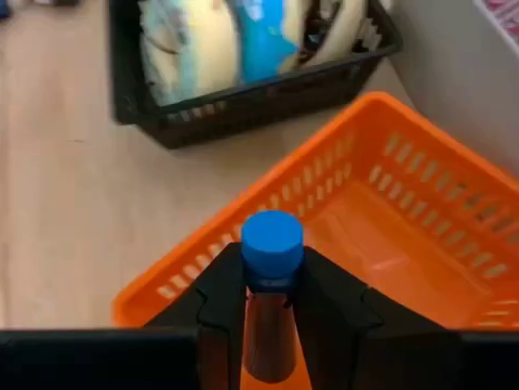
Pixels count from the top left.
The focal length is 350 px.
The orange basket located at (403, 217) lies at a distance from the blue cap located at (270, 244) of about 12.6 cm.
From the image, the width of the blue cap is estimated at 1.5 cm.
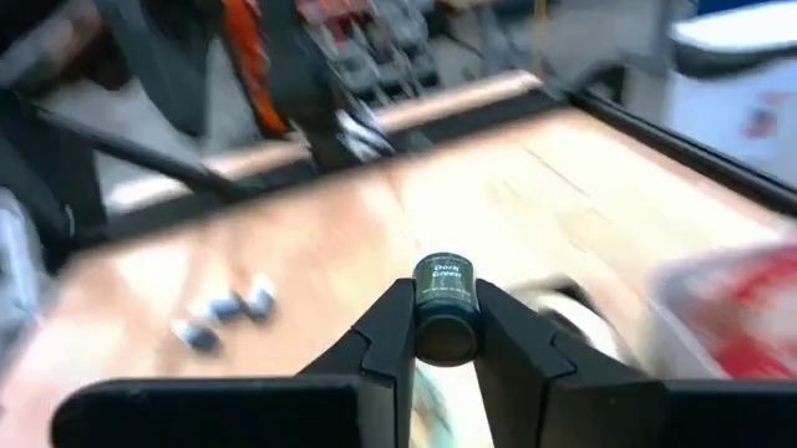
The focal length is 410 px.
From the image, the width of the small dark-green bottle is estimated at 1.4 cm.
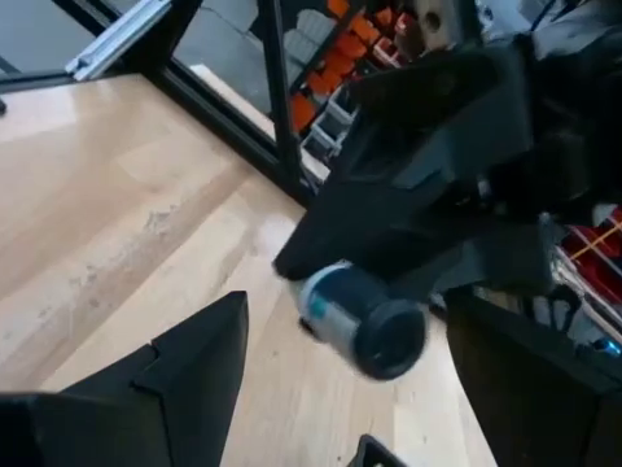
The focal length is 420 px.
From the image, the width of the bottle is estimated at 1.7 cm.
